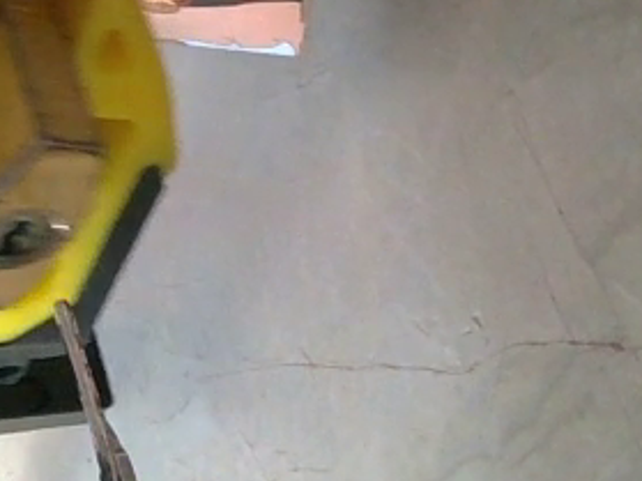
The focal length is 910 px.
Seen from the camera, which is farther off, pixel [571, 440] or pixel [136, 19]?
Pixel [571, 440] is the more distant one.
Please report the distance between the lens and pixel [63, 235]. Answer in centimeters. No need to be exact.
Roughly 10cm.
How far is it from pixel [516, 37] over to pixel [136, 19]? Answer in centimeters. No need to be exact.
I get 12cm.
